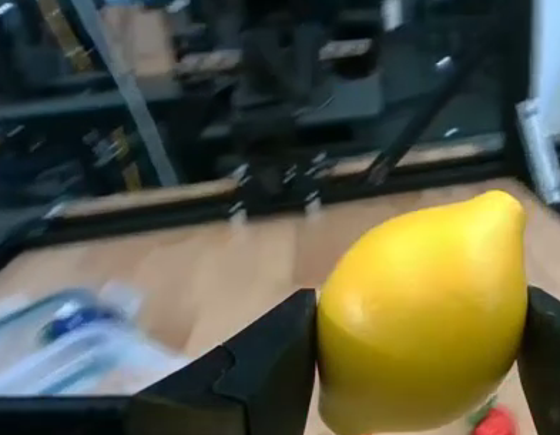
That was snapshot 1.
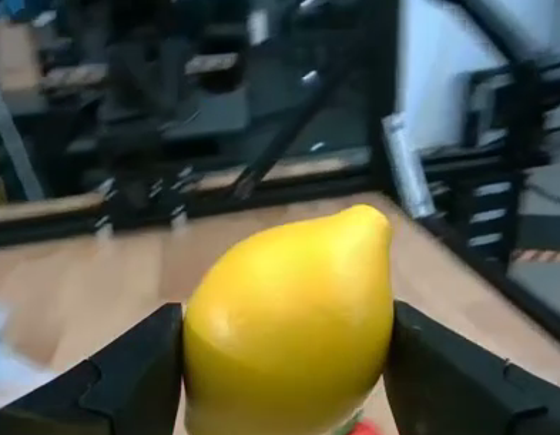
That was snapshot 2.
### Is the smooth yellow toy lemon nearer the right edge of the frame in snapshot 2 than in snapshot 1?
no

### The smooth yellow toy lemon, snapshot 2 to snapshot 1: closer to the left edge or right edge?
right edge

